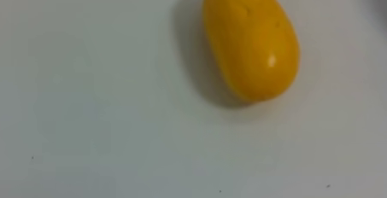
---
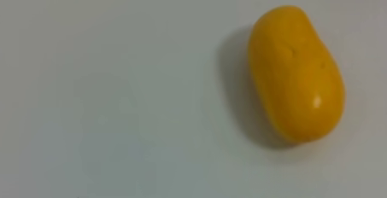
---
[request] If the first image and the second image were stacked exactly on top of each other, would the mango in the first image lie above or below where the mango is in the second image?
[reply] above
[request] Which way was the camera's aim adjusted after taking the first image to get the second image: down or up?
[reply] up
